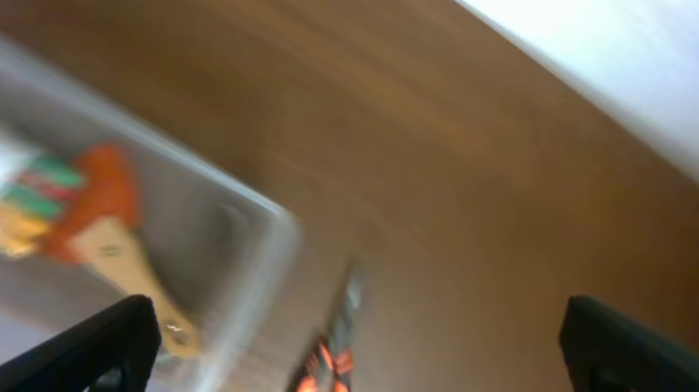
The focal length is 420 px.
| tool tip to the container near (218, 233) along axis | 9.3 inches |
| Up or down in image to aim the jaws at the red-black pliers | down |
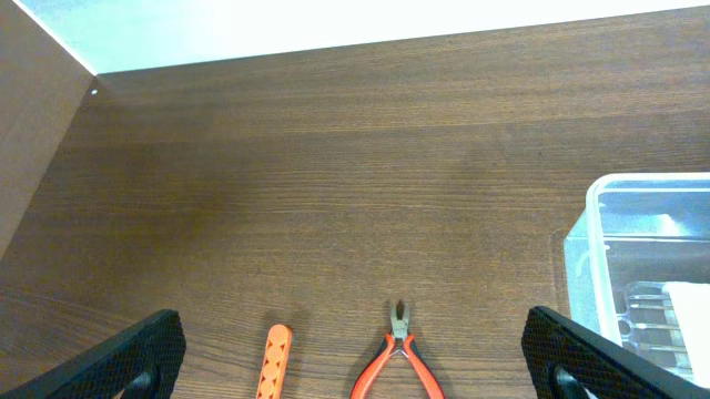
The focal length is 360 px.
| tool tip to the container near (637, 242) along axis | 7.8 inches |
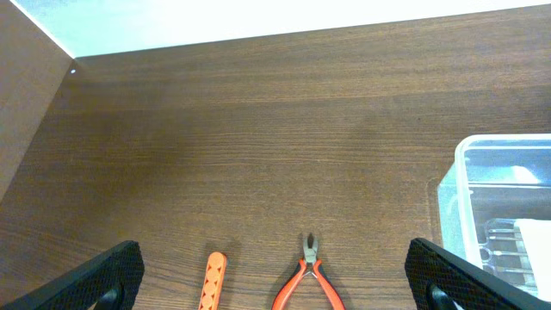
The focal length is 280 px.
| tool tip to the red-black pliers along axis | 6.3 inches |
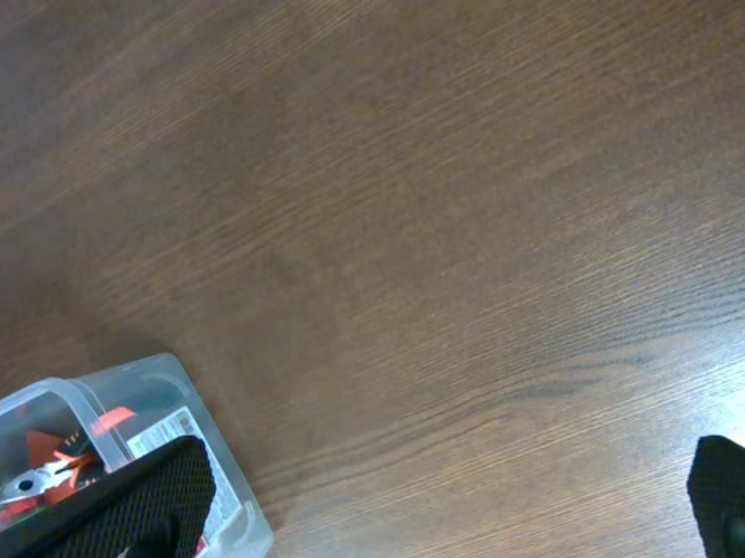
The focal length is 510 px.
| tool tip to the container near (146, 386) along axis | 7.3 inches |
